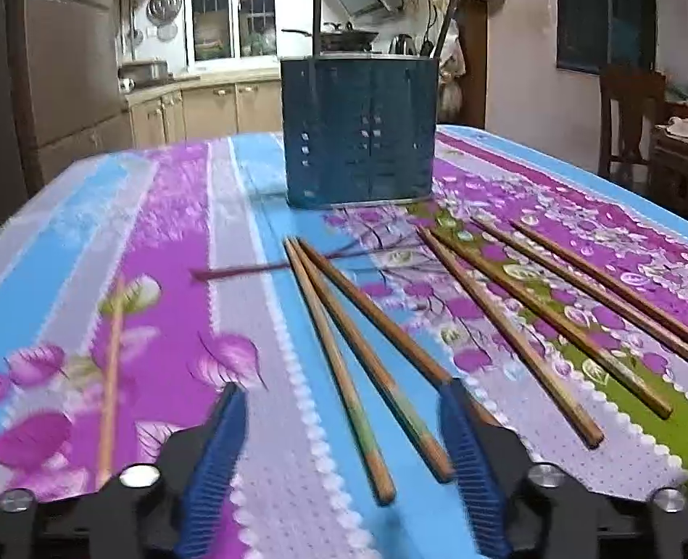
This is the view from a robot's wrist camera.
Query: Is it the case that the blue holder @ <361, 133> lies farther from the camera than the spot at <160, 420>? Return a boolean.
Result: true
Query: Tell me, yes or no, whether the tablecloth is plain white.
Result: No, it's multicoloured
Query: depth check: the lone chopstick @ <112, 358> vs the spot at <531, 202>, which is farther
Result: Farther: the spot at <531, 202>
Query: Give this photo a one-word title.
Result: Chopsticks
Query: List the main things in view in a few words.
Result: Chopsticks, blue container, patterned tablecloth, kitchen cabinets, chair
